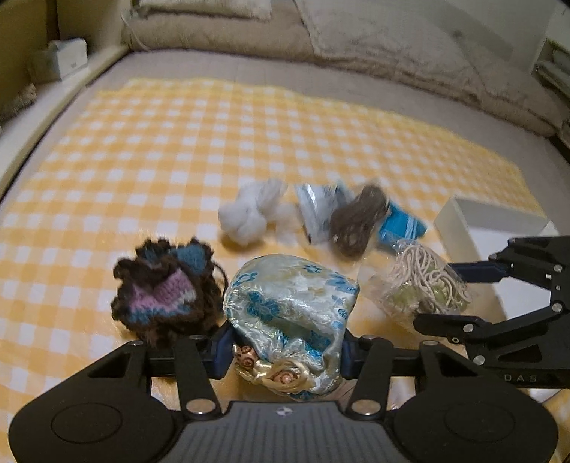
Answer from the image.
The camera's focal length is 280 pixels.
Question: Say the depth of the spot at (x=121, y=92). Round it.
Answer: 41 centimeters

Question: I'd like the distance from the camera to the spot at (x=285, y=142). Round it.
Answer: 40 centimeters

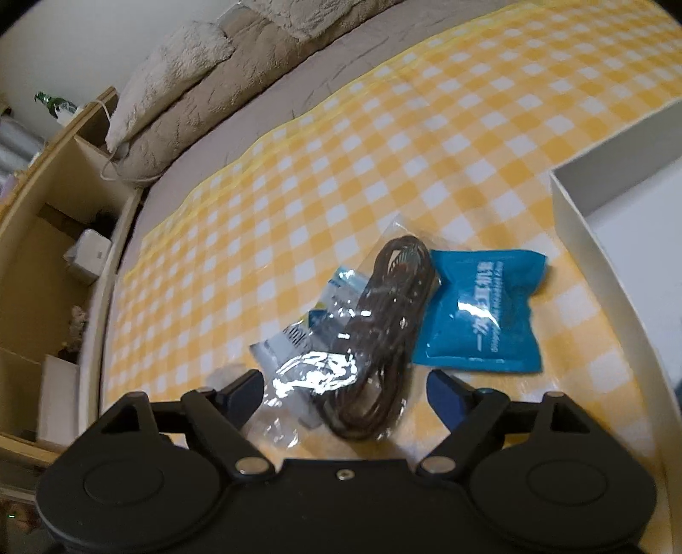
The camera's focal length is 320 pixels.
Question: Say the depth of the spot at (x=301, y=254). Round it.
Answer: 26 centimeters

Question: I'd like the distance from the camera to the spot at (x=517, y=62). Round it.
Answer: 21 centimeters

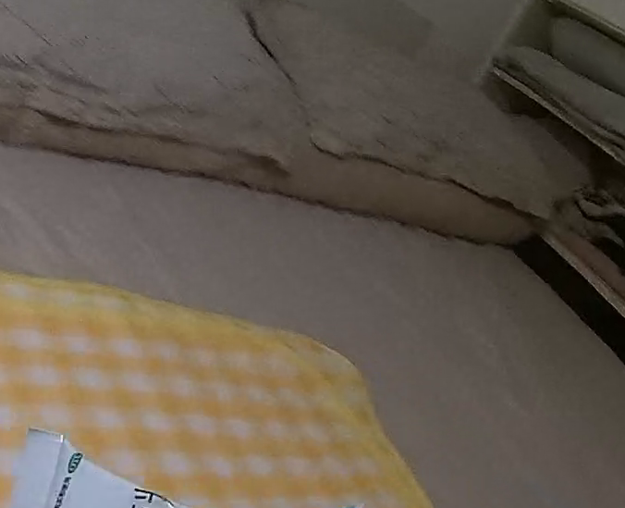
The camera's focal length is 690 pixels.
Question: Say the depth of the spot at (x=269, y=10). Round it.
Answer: 126 centimeters

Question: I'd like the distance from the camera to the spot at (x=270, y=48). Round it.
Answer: 122 centimeters

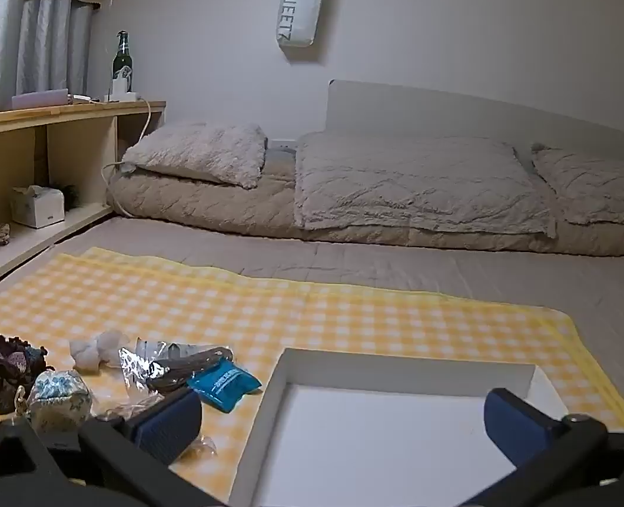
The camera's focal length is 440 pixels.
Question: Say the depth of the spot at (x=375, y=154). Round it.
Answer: 120 centimeters

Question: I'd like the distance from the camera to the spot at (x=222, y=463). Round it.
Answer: 38 centimeters

